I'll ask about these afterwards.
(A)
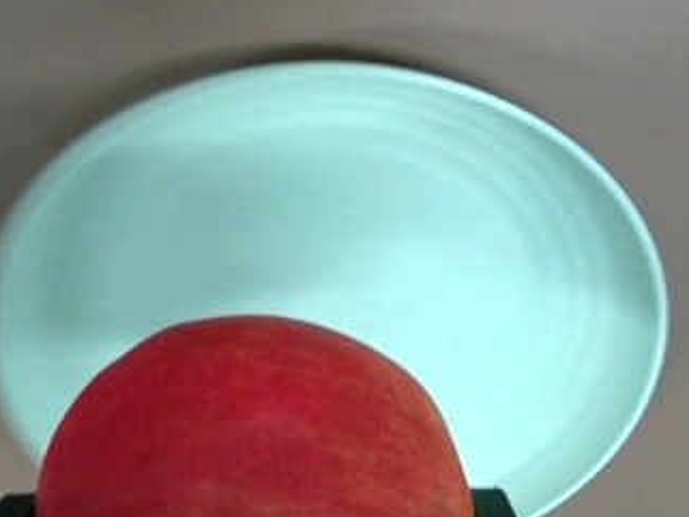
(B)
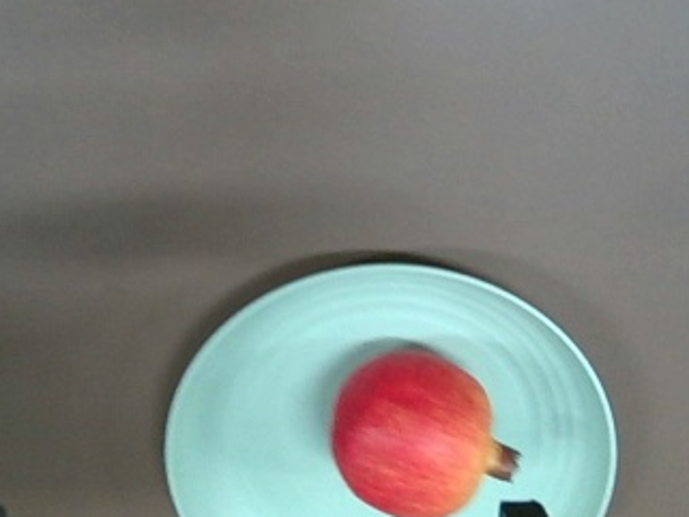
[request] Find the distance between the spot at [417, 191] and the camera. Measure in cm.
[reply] 39
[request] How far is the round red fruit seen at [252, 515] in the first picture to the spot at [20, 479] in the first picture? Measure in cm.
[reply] 27
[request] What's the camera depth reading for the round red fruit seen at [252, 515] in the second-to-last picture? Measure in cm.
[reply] 12
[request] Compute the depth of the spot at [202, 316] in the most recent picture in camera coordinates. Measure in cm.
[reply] 42
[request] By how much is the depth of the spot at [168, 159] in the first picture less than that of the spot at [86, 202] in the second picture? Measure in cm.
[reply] 15
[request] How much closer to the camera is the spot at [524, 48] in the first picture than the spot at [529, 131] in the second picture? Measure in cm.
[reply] 14
